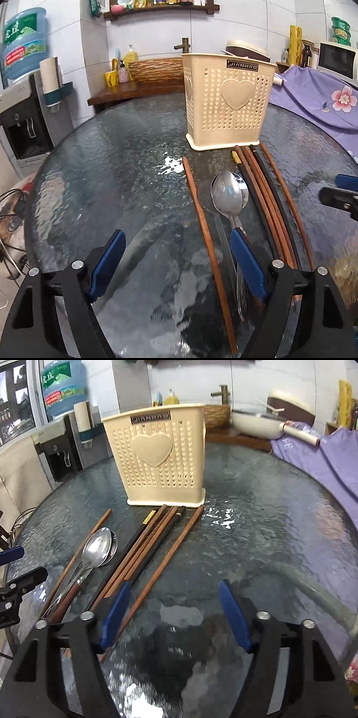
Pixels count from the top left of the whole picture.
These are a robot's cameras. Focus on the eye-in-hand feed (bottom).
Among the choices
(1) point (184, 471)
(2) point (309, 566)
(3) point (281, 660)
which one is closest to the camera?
(3) point (281, 660)

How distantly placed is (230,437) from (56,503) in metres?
0.708

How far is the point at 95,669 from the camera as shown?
41mm

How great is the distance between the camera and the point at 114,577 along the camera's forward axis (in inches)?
7.00

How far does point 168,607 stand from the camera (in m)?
0.156

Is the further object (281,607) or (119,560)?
(119,560)

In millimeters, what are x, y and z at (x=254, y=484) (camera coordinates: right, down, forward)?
(154, -111, 311)

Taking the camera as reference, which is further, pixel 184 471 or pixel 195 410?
pixel 184 471

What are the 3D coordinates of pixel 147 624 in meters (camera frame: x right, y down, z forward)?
(-0.030, 0.081, 0.144)

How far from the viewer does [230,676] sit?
4.06 inches

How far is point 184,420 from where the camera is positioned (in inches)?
6.57

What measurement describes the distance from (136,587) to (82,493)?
29.7 centimetres

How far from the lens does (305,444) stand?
477 mm

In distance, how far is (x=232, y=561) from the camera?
0.616 feet

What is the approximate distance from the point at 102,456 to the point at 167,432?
0.948m

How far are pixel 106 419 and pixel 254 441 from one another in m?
0.663

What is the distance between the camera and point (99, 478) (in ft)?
1.307
